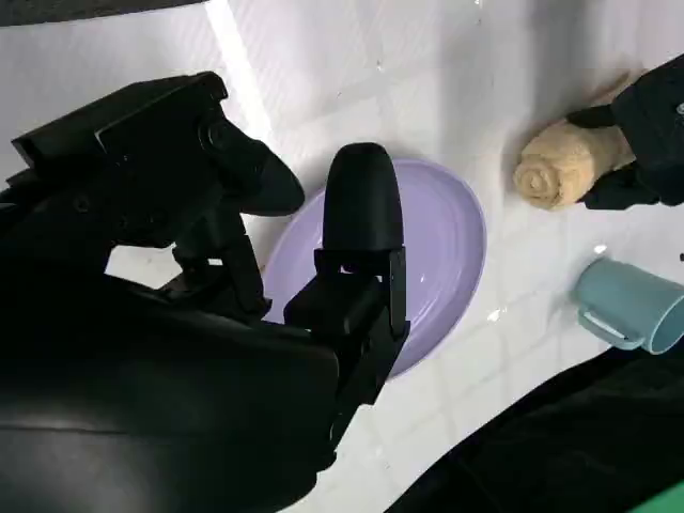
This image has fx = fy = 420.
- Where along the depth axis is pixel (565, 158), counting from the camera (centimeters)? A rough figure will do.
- around 32 cm
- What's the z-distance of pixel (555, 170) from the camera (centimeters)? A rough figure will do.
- around 32 cm
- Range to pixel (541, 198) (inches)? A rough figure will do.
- around 14 in
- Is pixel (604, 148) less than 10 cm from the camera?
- no
